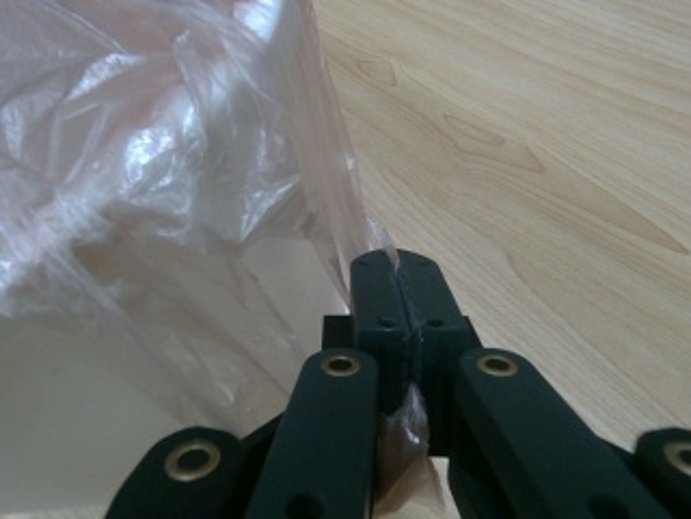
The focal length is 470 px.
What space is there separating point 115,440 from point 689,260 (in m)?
0.254

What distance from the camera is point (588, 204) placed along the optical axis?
0.219m

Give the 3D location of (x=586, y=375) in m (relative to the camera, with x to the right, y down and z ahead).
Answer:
(0.096, 0.046, 0.185)

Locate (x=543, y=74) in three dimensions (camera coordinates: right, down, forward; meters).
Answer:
(0.110, -0.103, 0.259)

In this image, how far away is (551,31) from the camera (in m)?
0.274

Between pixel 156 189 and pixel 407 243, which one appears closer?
pixel 156 189

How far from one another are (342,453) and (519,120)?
0.235m

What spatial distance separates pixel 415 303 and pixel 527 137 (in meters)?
0.188

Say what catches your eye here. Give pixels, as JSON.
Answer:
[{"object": "film", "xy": [163, 163]}]

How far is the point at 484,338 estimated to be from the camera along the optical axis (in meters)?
0.198

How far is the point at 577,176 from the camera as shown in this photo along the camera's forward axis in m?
0.227

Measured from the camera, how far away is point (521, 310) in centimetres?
20.1

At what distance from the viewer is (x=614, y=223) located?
0.697 ft

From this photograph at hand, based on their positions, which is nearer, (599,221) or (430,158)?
(599,221)

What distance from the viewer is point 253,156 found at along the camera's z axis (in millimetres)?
186

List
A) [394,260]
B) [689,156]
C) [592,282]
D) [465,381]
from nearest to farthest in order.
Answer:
[465,381] → [394,260] → [592,282] → [689,156]

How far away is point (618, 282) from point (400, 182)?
0.110 m

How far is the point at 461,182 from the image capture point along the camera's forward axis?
9.25 inches
